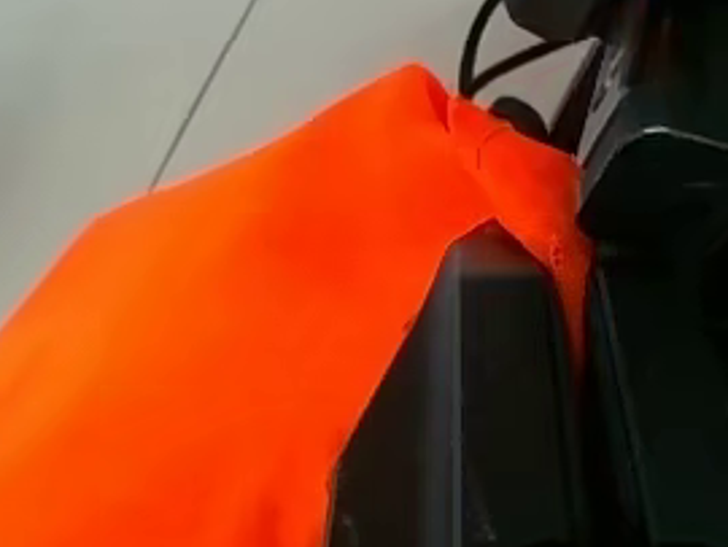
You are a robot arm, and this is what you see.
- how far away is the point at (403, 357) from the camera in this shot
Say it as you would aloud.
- seven centimetres
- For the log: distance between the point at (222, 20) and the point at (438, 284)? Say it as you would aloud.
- twenty-eight centimetres
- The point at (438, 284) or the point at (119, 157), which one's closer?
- the point at (438, 284)
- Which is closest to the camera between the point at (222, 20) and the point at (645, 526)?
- the point at (645, 526)
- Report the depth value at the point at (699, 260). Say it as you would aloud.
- nine centimetres
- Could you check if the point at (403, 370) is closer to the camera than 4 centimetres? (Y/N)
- N
